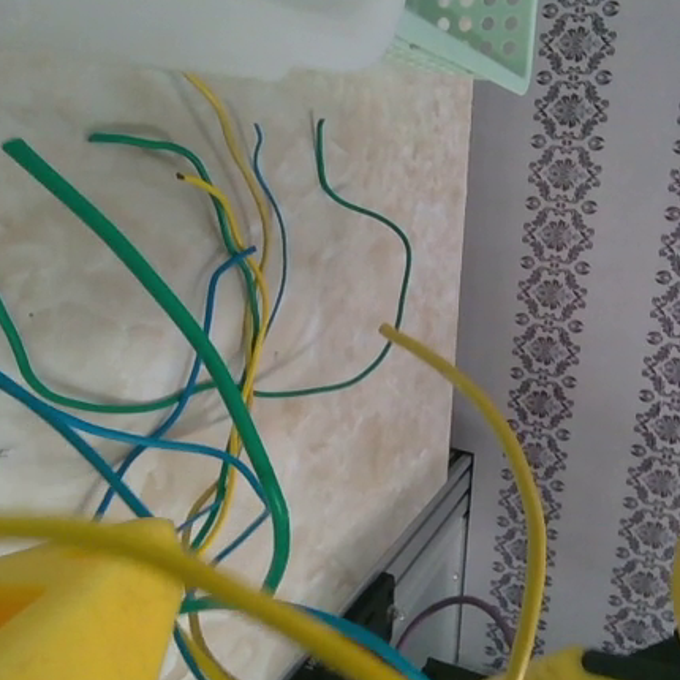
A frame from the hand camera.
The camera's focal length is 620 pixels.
Question: How much do the fingers need to go left or right to get in line with the pale green basket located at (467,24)? In centimetres, please. Answer in a sentence.
Answer: Compared with the fingertips, the pale green basket sits off to the side by 2.5cm right.

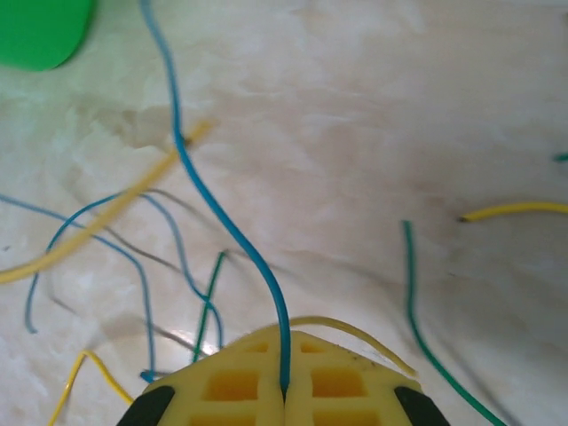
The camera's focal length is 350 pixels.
Question: How much do the fingers need to go left or right to get in line with the bright green basket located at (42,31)? In centimetres, please. Answer in a sentence.
Answer: Compared with the fingertips, the bright green basket sits off to the side by 13.0cm left.

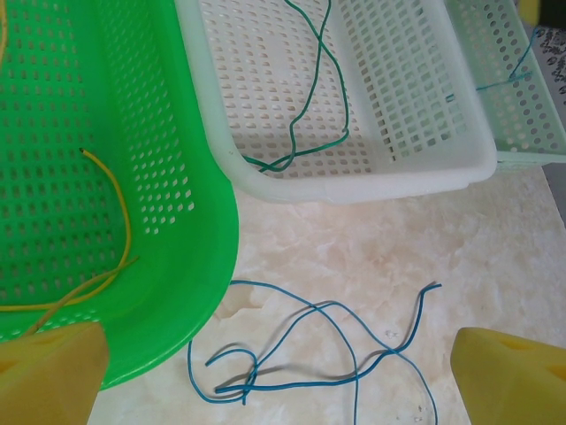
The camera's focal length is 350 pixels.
Question: How much do the fingers need to go left or right to get in line with the white basket located at (416,143)? In centimetres, please. Answer in a sentence.
Answer: Compared with the fingertips, the white basket located at (416,143) sits off to the side by 13.5cm right.

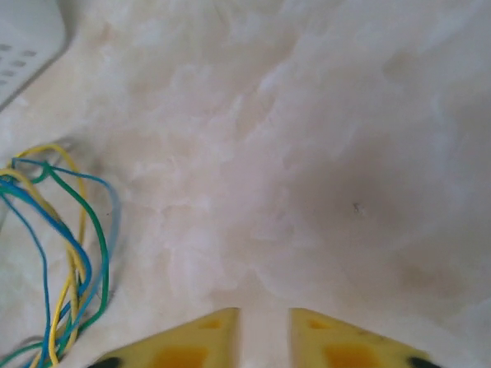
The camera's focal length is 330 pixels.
Question: How much do the fingers need to go left or right to get in line with the white basket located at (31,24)? In centimetres, please. Answer in a sentence.
Answer: Compared with the fingertips, the white basket sits off to the side by 12.8cm left.

